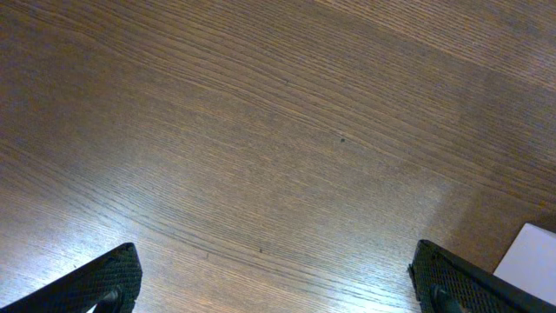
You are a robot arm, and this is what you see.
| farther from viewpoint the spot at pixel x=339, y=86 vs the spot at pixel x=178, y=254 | spot at pixel x=178, y=254 |
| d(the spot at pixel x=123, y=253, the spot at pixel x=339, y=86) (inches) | 8.8 |
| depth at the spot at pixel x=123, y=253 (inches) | 3.4 |
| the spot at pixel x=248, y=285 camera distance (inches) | 12.1 |
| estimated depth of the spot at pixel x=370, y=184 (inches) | 10.9 |
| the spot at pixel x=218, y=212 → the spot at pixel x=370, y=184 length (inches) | 6.1 |
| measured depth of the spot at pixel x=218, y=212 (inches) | 11.4 |
